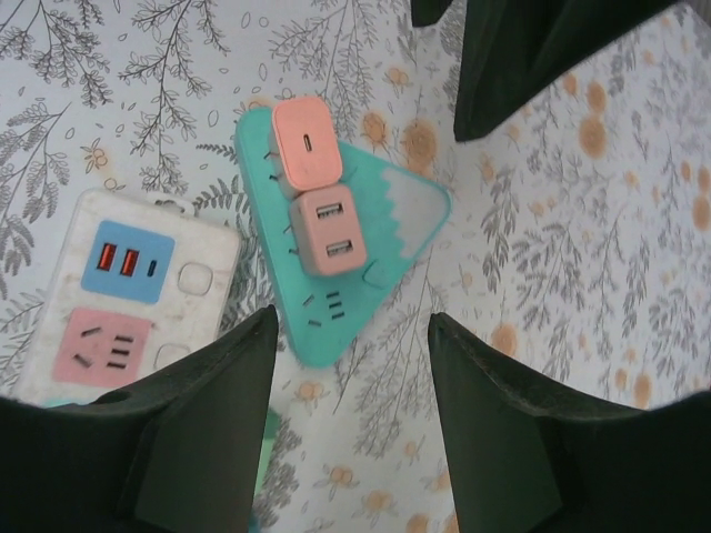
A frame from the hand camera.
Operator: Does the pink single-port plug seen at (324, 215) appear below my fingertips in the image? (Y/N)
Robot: N
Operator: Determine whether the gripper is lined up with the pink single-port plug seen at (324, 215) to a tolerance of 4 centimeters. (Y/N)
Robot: Y
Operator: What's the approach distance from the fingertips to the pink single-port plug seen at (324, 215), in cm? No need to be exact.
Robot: 7
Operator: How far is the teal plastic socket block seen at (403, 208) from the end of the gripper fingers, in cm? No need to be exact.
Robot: 13
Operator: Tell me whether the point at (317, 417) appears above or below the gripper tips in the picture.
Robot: below
